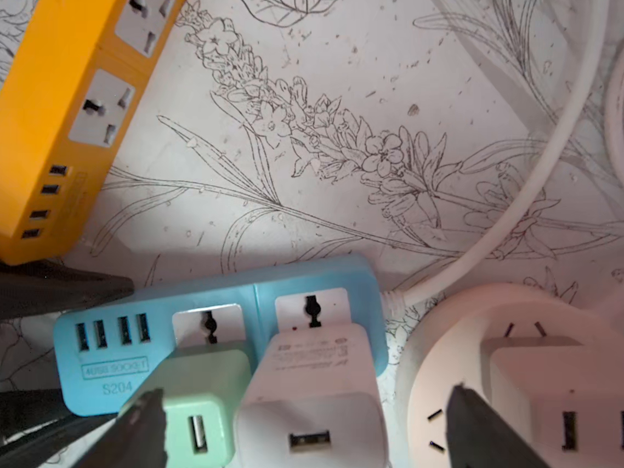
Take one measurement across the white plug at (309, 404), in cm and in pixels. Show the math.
True size ≈ 4.4 cm
Opposite edges: (238, 412), (379, 398)
Size in pixels = √((379 − 238)² + (412 − 398)²) = 142 px
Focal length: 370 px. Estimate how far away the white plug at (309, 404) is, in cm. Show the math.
Depth = focal length × true size ÷ size in pixels = 370 × 4.4 ÷ 142 = 11.5 cm
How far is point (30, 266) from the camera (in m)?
0.184
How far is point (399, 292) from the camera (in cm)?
19.6
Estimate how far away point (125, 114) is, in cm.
20.1
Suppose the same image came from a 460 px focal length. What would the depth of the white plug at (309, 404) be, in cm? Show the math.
Depth = focal length × true size ÷ size in pixels = 460 × 4.4 ÷ 142 = 14.3 cm
